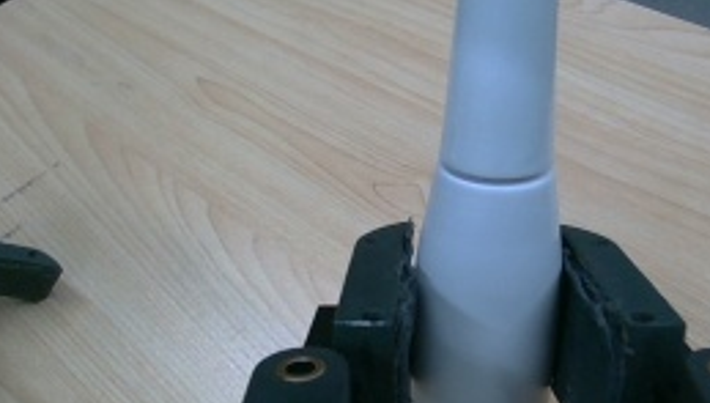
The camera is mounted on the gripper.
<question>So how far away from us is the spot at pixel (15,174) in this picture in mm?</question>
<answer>304 millimeters</answer>
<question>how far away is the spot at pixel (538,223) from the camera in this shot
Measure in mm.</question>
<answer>81 millimeters</answer>
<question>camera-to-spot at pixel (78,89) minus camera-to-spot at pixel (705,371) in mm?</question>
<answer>275 millimeters</answer>
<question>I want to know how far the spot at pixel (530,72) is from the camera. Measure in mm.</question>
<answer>76 millimeters</answer>
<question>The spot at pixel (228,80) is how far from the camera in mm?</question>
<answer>326 millimeters</answer>
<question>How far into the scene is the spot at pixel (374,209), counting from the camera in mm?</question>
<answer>259 millimeters</answer>
